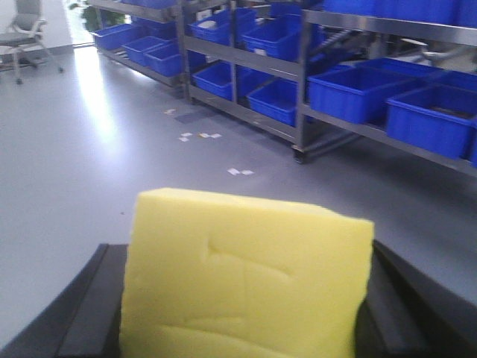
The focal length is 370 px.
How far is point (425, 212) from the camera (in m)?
1.776
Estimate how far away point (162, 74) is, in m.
3.199
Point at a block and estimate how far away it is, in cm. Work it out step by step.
Pixel: (247, 276)
Edges: (125, 270), (366, 293)
Size in the image = sqrt((366 - 125)**2 + (293 - 270)**2) = 242 px
Real size ~ 5.9 cm
Depth = focal length * real size / size in the image = 370 * 5.9 / 242 = 9.0 cm
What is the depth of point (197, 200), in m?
0.088
